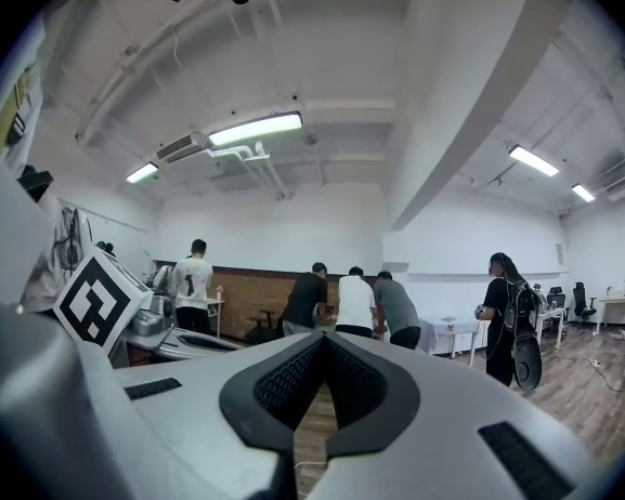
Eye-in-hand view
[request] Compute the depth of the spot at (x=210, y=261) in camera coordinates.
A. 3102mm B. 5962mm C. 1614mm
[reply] A
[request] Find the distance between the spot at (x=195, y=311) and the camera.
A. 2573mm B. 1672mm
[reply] B
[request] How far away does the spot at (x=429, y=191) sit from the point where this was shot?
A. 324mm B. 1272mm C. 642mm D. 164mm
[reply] B
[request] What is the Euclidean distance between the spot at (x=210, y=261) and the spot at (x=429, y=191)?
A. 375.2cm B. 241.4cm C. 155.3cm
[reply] A
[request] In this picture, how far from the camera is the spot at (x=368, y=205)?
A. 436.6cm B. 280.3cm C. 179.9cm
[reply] B
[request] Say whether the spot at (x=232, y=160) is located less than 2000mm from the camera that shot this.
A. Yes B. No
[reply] B
